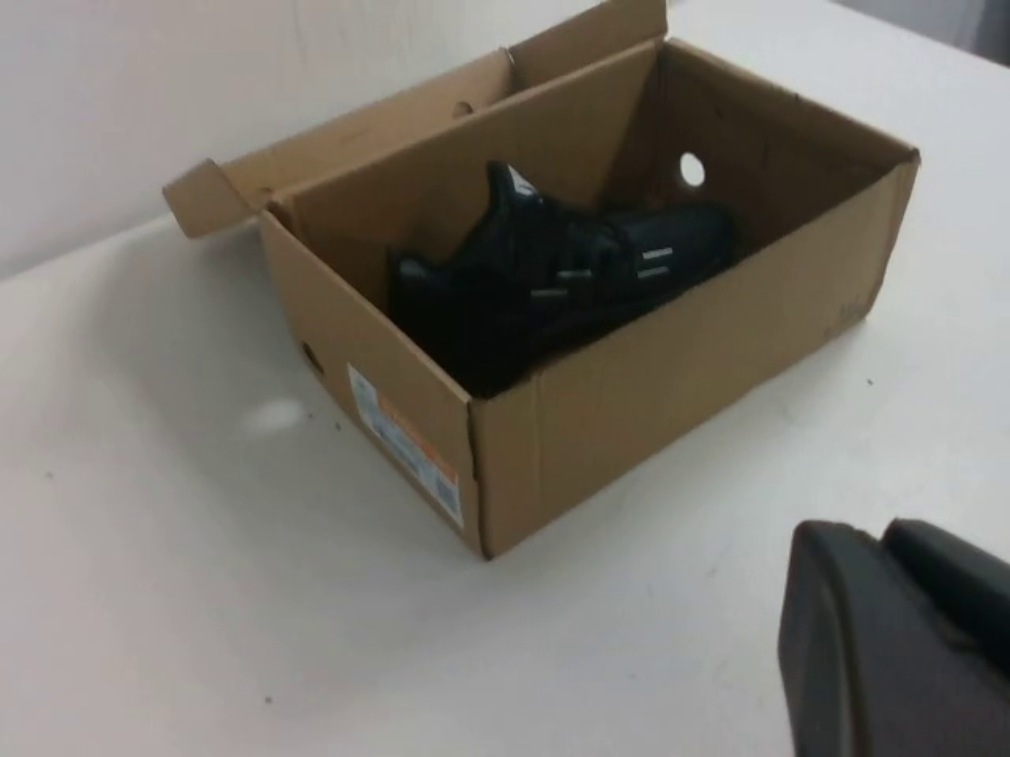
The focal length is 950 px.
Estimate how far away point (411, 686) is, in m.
0.459
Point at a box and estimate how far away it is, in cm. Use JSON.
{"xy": [665, 396], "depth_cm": 50.7}
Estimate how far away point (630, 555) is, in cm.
50.1
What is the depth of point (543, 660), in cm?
46.3
